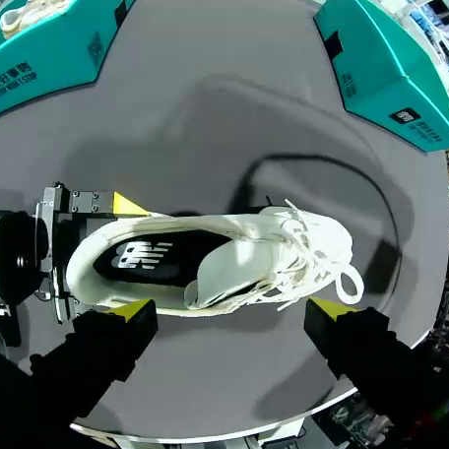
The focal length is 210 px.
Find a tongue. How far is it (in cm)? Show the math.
Location: (236, 265)
Endpoints: (219, 248), (239, 289)
Size in the image = √((239 − 219)² + (289 − 248)²) = 46 px
Real size ≈ 3.0 cm
Depth = focal length × real size / size in the image = 210 × 3.0 / 46 = 13.7 cm
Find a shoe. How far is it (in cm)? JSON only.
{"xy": [210, 265], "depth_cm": 13.0}
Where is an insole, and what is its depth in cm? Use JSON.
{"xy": [163, 258], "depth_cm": 20.0}
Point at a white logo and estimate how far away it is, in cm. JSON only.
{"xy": [138, 251], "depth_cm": 18.1}
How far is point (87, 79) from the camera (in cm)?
18.1
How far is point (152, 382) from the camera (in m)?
0.23
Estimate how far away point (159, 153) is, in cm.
22.2
